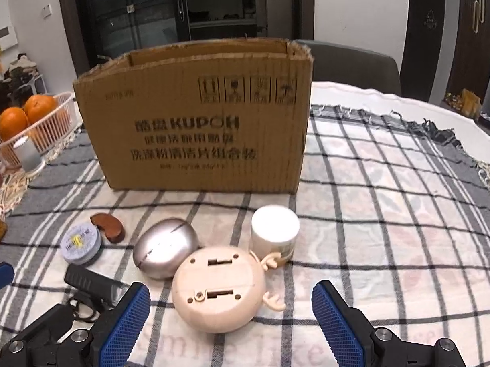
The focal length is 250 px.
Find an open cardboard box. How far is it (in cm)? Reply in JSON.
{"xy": [198, 119], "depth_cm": 21.0}
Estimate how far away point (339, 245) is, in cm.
22.3
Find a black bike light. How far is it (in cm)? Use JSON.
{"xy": [92, 287], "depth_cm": 17.8}
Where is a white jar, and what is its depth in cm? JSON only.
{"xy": [274, 233], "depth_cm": 18.9}
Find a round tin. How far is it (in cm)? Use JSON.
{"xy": [81, 243], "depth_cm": 22.0}
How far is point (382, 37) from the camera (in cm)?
93.8
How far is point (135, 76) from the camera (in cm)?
17.8
